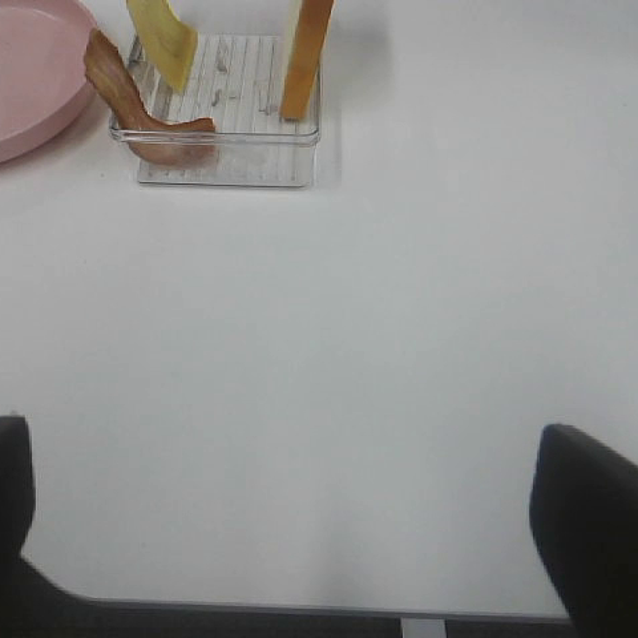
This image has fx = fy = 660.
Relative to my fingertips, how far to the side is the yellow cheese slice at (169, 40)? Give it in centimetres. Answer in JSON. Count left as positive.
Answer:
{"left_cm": 8.0}
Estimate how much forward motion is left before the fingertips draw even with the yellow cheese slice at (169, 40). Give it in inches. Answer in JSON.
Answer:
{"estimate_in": 17.1}
